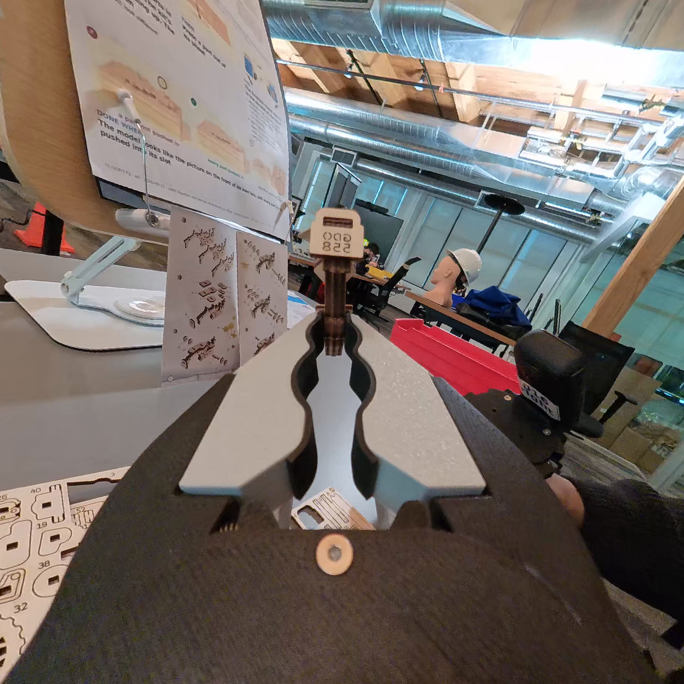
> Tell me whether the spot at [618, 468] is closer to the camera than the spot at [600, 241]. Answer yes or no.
yes
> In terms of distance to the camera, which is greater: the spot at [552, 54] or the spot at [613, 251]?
the spot at [613, 251]
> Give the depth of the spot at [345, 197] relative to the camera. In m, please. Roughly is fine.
1.5 m
